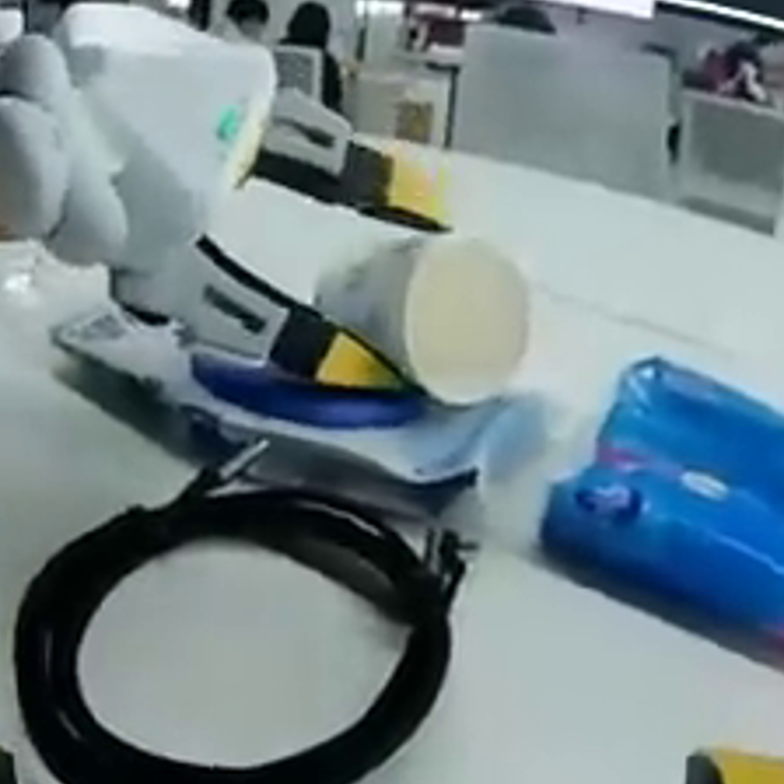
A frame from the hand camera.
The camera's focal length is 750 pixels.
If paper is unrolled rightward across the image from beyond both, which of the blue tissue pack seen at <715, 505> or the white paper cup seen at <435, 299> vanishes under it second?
the blue tissue pack
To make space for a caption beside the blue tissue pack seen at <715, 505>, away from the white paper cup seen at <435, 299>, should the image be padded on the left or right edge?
right
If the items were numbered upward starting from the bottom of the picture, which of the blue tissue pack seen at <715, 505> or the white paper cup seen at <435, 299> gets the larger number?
the white paper cup
